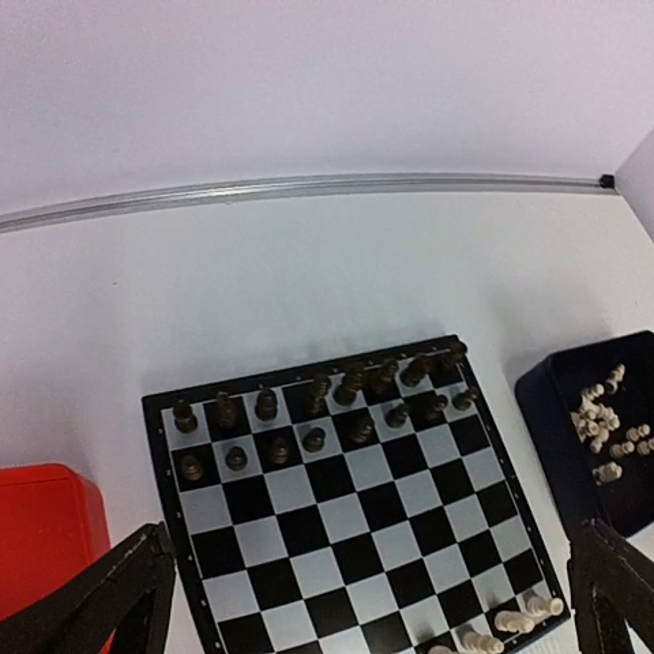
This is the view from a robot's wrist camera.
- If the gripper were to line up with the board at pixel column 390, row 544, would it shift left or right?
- To line up with the board, the gripper must shift right.
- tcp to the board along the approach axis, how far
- Looking down the gripper's axis, the fingertips are behind the board by 154 millimeters.
